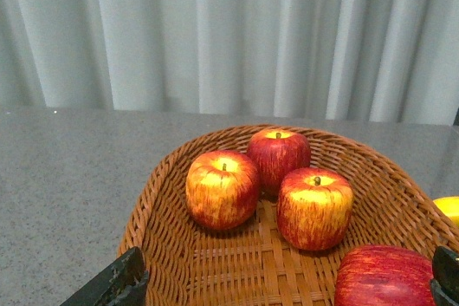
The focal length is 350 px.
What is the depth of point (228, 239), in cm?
32.1
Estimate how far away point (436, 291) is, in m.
0.097
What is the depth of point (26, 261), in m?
0.303
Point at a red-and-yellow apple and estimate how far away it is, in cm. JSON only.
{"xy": [223, 182], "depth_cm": 29.2}
